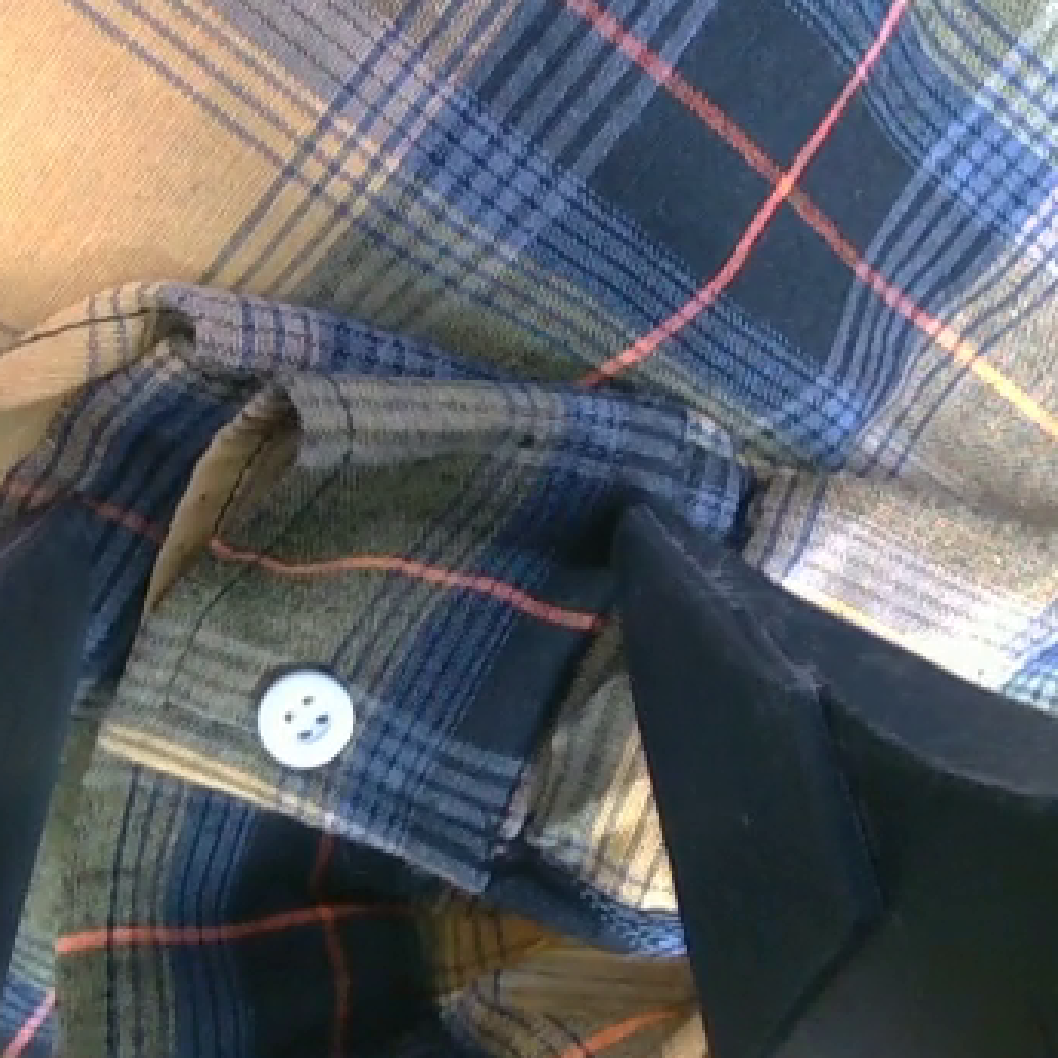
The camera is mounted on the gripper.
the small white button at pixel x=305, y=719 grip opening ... 1.1 centimeters
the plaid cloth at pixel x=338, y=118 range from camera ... 13.2 centimeters
